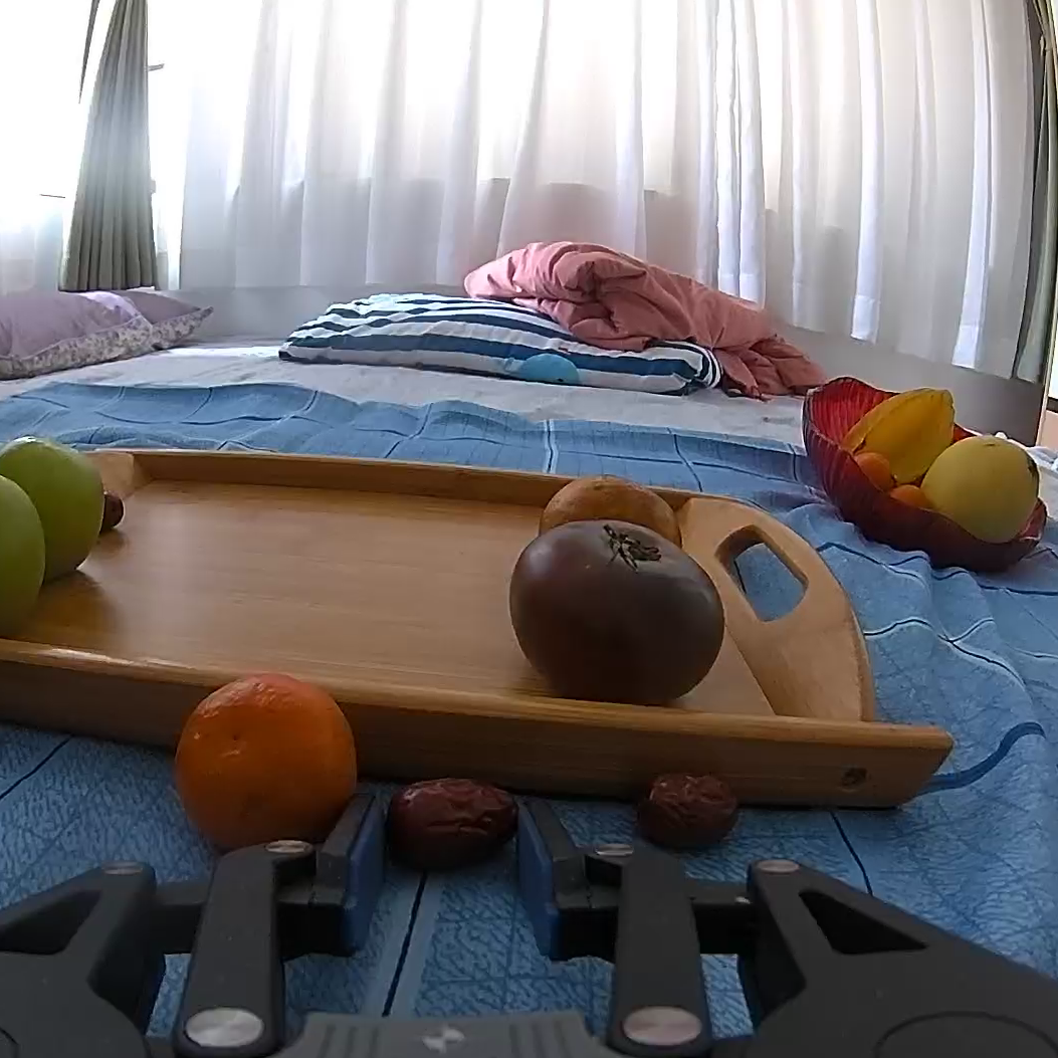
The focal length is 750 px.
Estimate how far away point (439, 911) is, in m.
0.150
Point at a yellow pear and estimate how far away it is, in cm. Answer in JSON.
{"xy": [983, 483], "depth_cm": 39.6}
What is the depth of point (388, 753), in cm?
18.8
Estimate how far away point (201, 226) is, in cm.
159.1
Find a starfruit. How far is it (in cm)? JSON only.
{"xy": [909, 429], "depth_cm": 46.6}
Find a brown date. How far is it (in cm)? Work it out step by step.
Position in the image: (446, 824)
Edge pixels: (446, 778), (459, 868)
Size in the image = √((459 − 446)² + (868 − 778)²) = 91 px
Real size ≈ 1.9 cm
Distance from the camera = focal length × real size / size in the image = 750 × 1.9 / 91 = 15.7 cm
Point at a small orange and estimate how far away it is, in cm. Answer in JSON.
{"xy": [267, 747], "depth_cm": 15.3}
